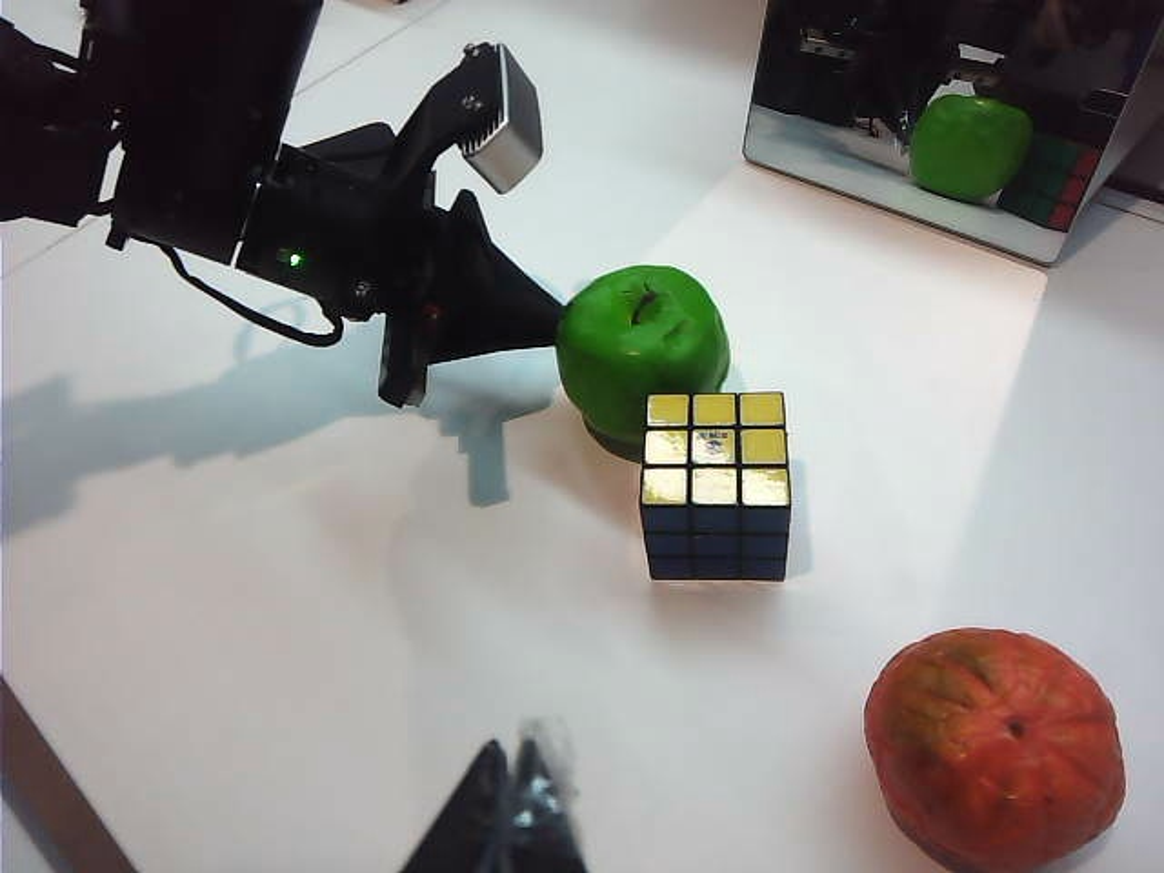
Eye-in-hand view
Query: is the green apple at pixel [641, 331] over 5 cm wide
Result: Yes.
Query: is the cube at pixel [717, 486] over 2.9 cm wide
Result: Yes.
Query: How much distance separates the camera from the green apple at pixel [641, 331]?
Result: 35.9 cm.
